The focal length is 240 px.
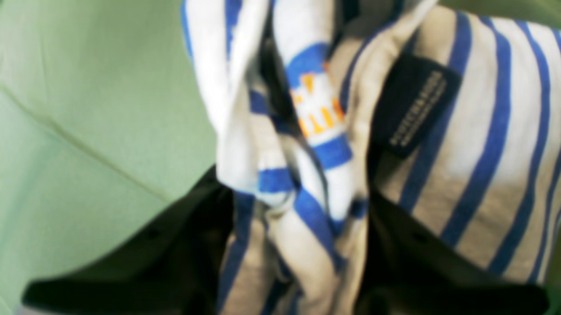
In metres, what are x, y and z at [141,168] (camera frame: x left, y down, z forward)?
(0.115, 0.007, 0.191)

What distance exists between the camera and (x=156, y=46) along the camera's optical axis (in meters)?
0.18

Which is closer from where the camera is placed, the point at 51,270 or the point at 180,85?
the point at 180,85

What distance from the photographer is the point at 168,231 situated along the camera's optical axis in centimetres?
6.6

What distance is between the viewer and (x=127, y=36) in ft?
0.60

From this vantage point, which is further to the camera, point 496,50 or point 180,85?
point 180,85

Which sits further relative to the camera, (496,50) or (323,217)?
(496,50)

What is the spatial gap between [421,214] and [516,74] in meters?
0.07

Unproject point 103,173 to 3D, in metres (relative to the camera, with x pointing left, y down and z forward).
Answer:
(0.154, 0.012, 0.200)

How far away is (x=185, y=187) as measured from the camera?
0.18 metres

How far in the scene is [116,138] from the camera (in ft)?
0.64

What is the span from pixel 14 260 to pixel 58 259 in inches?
2.54

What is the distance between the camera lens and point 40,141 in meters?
0.21

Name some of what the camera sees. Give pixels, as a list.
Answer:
- dark neck label (411, 105)

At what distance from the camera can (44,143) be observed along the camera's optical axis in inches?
8.39

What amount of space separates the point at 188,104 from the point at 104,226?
0.441 ft

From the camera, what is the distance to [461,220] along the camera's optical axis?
106mm

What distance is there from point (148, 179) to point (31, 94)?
0.14m
